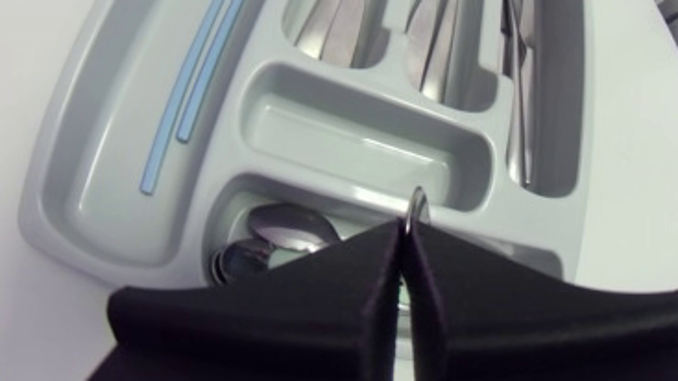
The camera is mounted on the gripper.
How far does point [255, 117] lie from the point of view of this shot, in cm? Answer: Maybe 20.9 cm.
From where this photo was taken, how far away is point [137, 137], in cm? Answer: Estimated at 20.4 cm.
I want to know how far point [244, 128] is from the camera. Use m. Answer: Around 0.186 m.
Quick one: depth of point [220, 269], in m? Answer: Roughly 0.180 m.
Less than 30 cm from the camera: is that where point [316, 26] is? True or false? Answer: True.
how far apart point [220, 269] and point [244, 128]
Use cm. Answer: Best guess: 6.3 cm.
